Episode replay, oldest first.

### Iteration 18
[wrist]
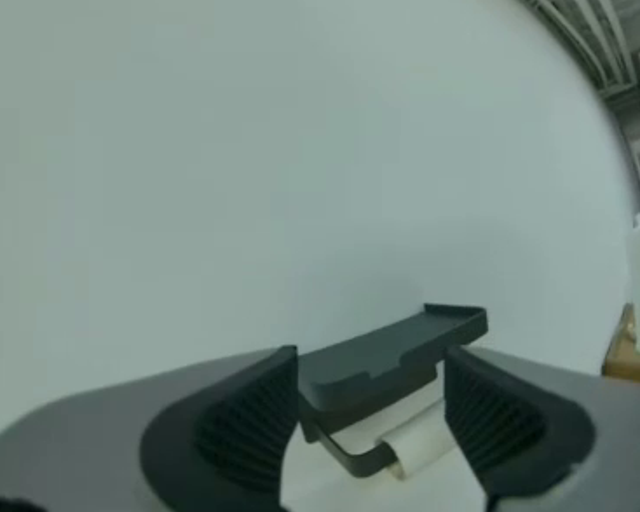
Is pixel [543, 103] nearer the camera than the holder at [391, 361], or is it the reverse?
The holder at [391, 361].

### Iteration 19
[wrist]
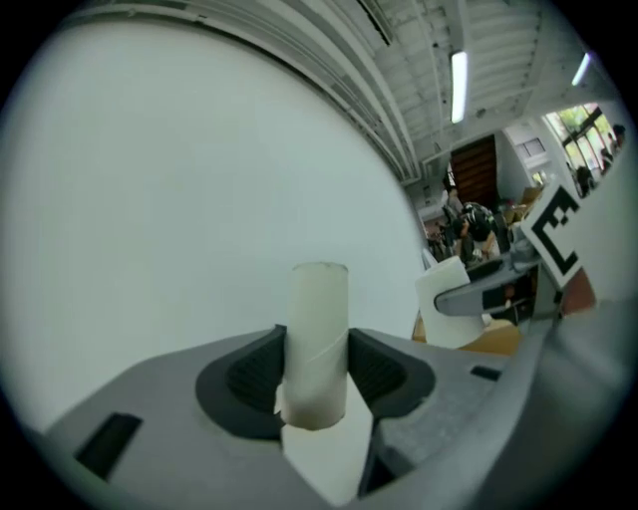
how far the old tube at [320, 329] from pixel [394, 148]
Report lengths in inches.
106.6 inches.
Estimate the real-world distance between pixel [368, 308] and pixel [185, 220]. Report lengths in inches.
19.1 inches.

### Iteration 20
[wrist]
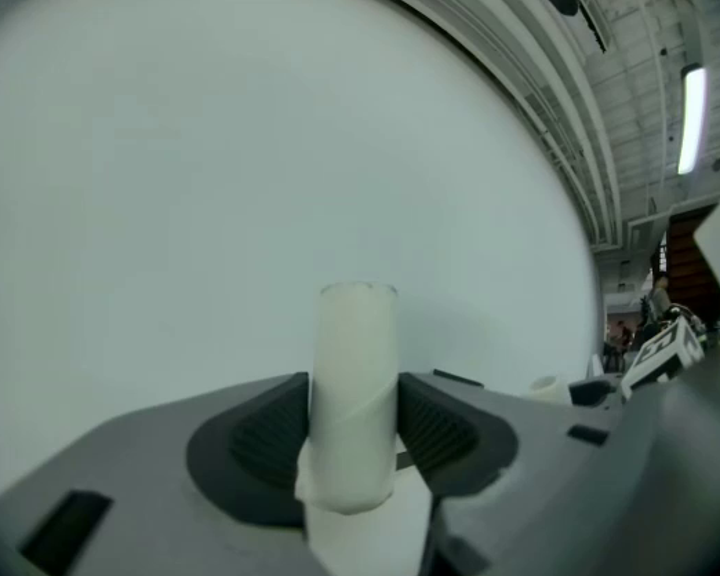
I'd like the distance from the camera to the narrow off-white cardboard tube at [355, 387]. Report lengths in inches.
4.0 inches.
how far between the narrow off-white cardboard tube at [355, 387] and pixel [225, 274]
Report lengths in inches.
7.1 inches.
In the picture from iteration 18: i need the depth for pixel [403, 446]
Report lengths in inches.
6.5 inches.
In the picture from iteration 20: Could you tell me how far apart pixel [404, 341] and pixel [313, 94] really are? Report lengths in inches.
16.4 inches.
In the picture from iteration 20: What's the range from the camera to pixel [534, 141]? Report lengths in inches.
37.9 inches.
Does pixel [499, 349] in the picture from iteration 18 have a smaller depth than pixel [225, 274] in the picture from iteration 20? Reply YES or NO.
NO.
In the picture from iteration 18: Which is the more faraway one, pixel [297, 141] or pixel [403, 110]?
Pixel [403, 110].
